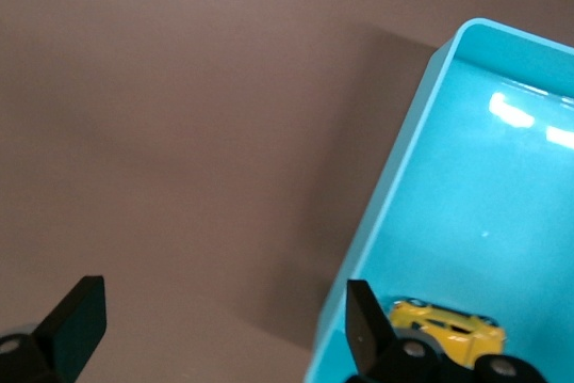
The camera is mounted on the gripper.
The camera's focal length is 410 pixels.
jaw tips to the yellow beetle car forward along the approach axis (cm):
19
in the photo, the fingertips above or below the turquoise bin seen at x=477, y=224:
below
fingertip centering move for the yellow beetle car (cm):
right 20, down 14
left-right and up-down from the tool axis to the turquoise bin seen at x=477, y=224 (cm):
right 22, down 5
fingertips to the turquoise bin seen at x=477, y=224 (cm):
32
